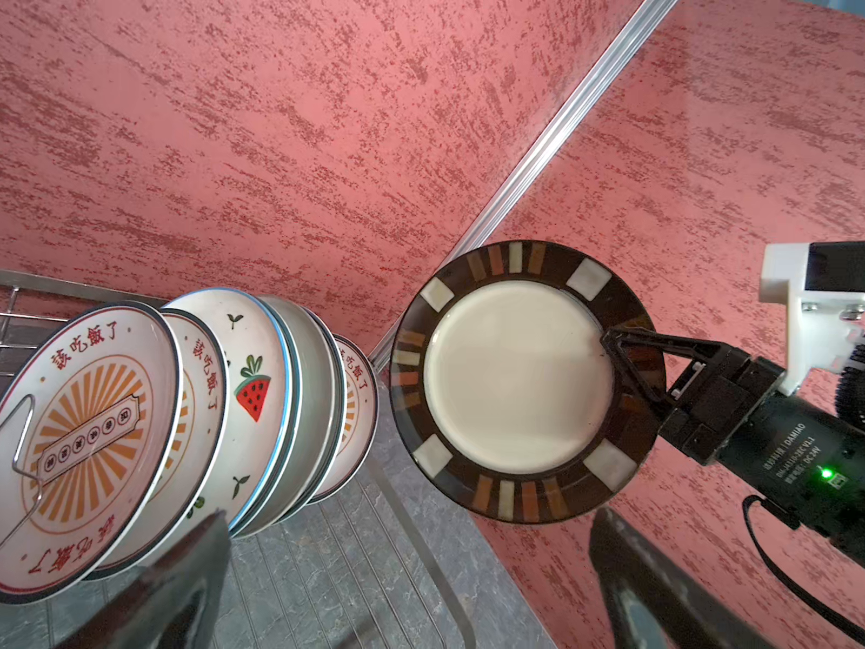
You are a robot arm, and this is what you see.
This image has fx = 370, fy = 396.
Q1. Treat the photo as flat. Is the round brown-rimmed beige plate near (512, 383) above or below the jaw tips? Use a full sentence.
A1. In the photo, the round brown-rimmed beige plate near (512, 383) is above the jaw tips.

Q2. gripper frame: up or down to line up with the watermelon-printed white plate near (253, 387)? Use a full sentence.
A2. For pointing at the watermelon-printed white plate near (253, 387), the required vertical shift in the tool frame is down.

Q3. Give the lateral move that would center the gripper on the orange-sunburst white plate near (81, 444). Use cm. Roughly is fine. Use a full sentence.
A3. Lining my fingers up with the orange-sunburst white plate near (81, 444) takes a sideways move of 23 cm to the left.

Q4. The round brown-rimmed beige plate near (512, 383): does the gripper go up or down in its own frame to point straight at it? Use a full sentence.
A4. In gripper coordinates, the vertical direction toward the round brown-rimmed beige plate near (512, 383) is down.

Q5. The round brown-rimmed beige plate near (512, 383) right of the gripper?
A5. Yes.

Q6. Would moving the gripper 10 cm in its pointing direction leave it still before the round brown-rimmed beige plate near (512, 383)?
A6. Yes.

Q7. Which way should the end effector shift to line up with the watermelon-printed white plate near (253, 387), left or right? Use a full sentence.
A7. The side of the gripper that the watermelon-printed white plate near (253, 387) is on is the left.

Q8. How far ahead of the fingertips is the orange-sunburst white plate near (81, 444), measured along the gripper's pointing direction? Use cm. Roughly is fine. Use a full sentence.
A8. Moving straight along its axis, the tool tip reaches the level of the orange-sunburst white plate near (81, 444) after 13 cm.

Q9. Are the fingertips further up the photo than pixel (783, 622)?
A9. Yes.

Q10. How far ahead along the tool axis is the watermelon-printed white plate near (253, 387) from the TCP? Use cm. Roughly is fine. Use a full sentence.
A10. The forward distance from the fingertips along the tool axis to the watermelon-printed white plate near (253, 387) is 18 cm.

